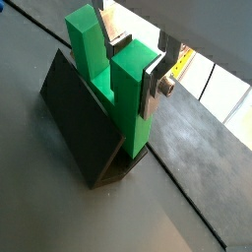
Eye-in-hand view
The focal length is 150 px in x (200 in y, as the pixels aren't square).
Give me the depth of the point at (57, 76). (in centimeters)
17.7
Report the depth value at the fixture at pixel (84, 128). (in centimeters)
15.0
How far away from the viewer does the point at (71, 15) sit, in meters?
0.157
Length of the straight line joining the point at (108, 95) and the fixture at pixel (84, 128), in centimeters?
4.0
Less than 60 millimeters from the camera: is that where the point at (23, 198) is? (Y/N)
N
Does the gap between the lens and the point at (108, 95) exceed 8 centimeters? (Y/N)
Y
